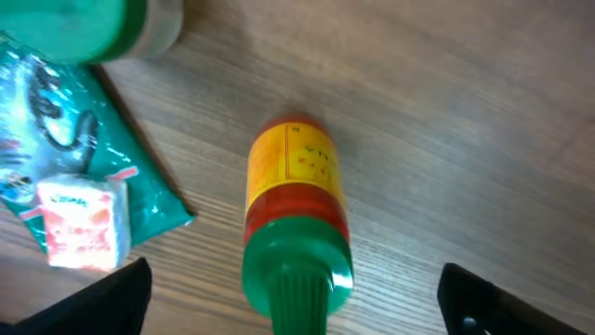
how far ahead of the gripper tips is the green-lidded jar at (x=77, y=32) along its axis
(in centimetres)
7.7 cm from the fingertips.

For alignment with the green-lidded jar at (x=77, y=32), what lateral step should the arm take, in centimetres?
Roughly 10.0 cm to the left.

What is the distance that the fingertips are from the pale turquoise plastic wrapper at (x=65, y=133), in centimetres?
22.5 cm away.

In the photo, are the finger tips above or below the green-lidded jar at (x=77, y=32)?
In the photo, the finger tips are below the green-lidded jar at (x=77, y=32).

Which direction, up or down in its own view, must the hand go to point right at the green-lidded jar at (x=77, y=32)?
Go up.

